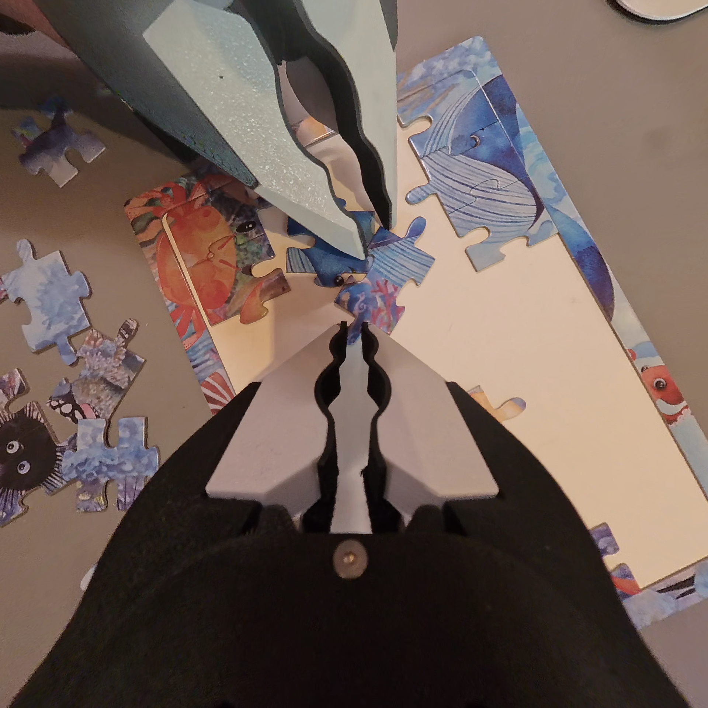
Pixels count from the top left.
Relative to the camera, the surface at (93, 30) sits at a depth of 0.068 metres.
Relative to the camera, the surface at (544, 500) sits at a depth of 0.063 metres.
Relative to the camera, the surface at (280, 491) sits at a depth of 0.064 metres.
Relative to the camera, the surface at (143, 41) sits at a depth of 0.072 metres.
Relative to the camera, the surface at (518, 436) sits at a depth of 0.149 metres.
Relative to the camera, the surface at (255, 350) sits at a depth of 0.158 metres.
